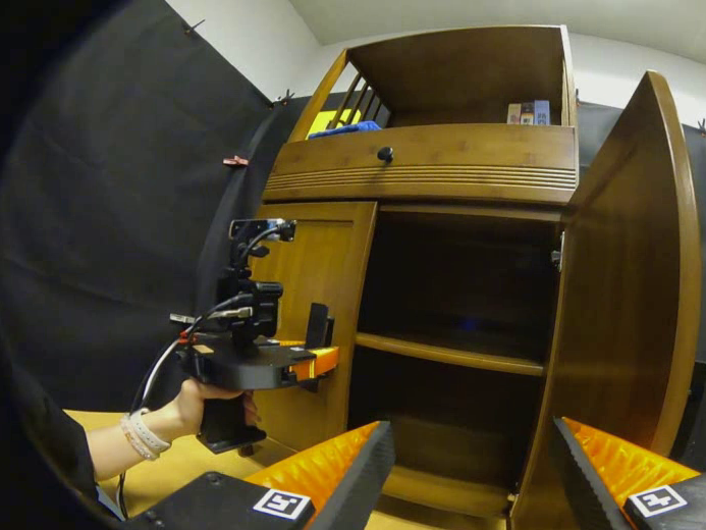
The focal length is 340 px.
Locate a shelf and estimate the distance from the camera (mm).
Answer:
(446, 353), 410 mm

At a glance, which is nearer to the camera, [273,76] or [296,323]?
[296,323]

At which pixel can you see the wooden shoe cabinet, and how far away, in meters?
[426, 169], 0.466 meters

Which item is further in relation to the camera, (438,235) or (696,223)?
(438,235)

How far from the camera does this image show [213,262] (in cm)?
124.9

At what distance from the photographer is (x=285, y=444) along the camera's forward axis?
51.9 cm

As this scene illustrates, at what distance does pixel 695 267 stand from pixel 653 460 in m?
0.081

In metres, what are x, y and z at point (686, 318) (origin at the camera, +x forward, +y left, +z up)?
(0.066, -0.111, -0.021)

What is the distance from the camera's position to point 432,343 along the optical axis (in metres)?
0.480

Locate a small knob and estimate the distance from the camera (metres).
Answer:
(385, 153), 0.490 metres

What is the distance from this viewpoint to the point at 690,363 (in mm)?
62

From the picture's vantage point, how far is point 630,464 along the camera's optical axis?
5.8 centimetres

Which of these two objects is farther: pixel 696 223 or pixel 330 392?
pixel 330 392

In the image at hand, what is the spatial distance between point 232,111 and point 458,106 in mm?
975

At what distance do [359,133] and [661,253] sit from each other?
563 millimetres

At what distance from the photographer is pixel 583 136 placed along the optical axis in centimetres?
83.8

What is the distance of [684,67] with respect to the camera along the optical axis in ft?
2.602

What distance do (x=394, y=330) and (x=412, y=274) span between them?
10.63 inches

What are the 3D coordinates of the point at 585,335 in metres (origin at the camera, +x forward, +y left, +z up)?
(0.199, -0.174, -0.064)

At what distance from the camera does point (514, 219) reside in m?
0.395
